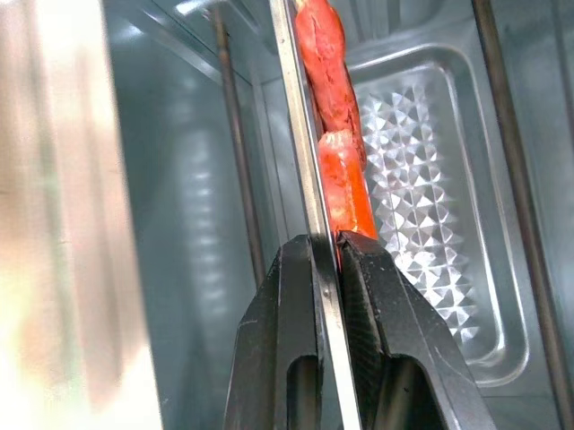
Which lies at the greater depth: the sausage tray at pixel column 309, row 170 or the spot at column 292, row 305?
sausage tray at pixel column 309, row 170
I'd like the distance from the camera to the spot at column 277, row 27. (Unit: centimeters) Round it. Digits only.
10
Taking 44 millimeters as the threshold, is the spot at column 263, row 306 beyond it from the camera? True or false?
true
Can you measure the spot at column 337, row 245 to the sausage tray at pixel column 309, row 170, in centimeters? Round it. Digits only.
2
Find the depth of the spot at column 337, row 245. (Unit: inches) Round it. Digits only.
4
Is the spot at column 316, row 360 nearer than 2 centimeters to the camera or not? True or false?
false
